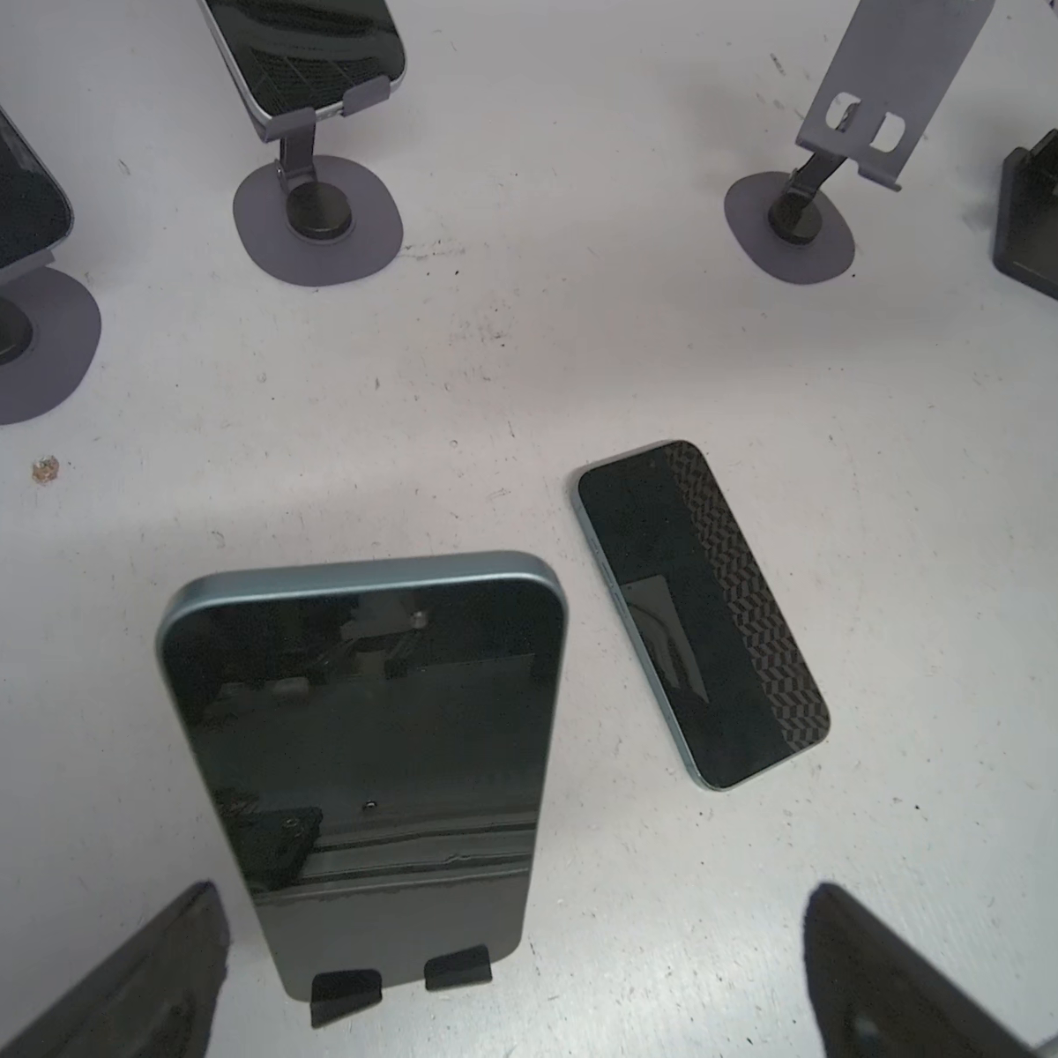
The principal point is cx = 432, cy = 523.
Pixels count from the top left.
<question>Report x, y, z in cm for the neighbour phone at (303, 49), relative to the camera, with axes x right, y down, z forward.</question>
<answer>(-8.0, -19.9, 23.8)</answer>
